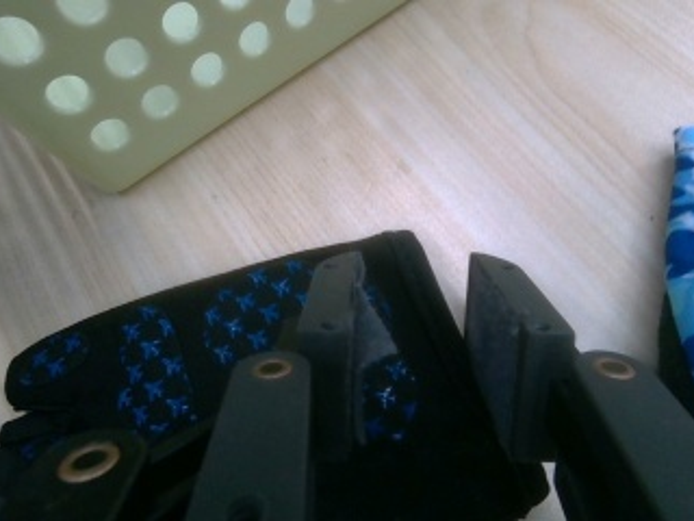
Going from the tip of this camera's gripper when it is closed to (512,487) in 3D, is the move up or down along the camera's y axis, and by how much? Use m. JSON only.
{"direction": "down", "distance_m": 0.032}

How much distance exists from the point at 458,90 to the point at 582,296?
0.231 ft

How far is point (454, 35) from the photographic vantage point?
0.486 ft

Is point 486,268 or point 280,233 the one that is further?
point 280,233

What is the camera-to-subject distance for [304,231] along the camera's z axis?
132mm

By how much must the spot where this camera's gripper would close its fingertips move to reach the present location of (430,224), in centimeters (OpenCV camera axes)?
(0.8, -1.6, 1.6)

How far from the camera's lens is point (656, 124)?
128 mm

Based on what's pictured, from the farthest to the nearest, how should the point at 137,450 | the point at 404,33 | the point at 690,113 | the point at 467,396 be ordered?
the point at 404,33
the point at 690,113
the point at 467,396
the point at 137,450

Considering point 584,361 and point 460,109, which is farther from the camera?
point 460,109

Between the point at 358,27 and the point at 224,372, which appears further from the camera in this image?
the point at 358,27

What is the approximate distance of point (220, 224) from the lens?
0.137 m

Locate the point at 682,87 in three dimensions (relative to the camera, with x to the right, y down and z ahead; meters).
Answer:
(0.097, -0.050, 0.131)

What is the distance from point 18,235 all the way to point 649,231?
0.179m

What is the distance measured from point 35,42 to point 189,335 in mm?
68

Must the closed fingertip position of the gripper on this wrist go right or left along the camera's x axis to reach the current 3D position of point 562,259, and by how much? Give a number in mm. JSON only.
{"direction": "right", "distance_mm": 41}

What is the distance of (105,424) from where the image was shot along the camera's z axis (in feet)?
0.306

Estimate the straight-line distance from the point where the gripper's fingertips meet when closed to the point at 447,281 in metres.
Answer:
0.015

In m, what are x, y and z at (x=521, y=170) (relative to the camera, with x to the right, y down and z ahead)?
(0.049, -0.025, 0.129)

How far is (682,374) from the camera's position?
0.305 ft

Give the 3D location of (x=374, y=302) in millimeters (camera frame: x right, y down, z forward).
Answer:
(5, 8, 92)

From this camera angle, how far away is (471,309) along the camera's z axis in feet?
0.304

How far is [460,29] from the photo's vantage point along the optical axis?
0.149 meters

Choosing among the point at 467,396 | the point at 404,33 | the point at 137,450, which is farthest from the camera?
the point at 404,33

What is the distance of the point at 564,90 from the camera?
13.6 centimetres

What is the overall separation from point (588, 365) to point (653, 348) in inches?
2.29

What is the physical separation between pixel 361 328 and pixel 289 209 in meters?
0.058

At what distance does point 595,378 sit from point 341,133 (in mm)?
102
